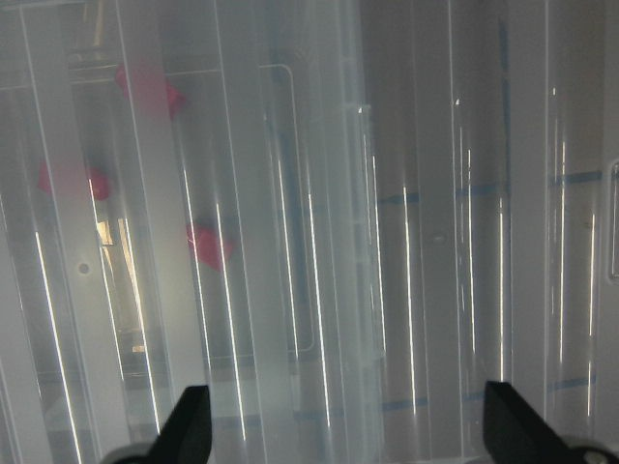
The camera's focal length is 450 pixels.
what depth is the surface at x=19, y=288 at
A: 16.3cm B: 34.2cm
B
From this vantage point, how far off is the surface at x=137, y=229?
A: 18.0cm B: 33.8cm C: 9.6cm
B
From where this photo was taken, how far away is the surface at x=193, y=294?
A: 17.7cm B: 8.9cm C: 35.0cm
C
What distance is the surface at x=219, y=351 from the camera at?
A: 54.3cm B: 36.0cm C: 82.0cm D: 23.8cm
B
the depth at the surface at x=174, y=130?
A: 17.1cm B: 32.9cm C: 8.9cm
B
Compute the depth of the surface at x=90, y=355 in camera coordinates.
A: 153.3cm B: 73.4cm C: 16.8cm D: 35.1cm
D
